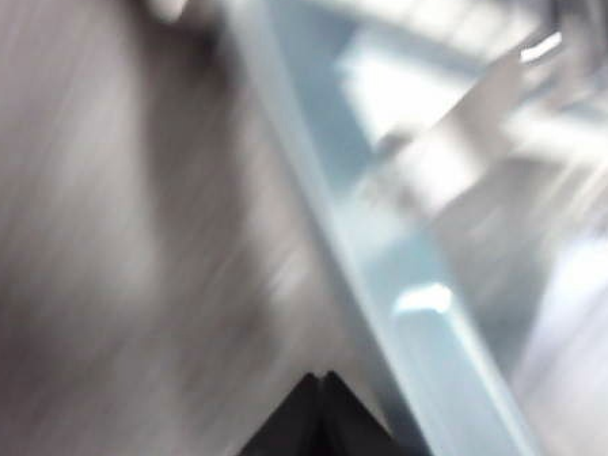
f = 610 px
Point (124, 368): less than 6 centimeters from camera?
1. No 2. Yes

1

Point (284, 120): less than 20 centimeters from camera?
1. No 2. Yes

2

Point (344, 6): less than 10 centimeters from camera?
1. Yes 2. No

2

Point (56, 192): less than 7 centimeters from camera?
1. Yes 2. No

2

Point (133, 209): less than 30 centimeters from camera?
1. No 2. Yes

2

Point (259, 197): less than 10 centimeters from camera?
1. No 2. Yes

1

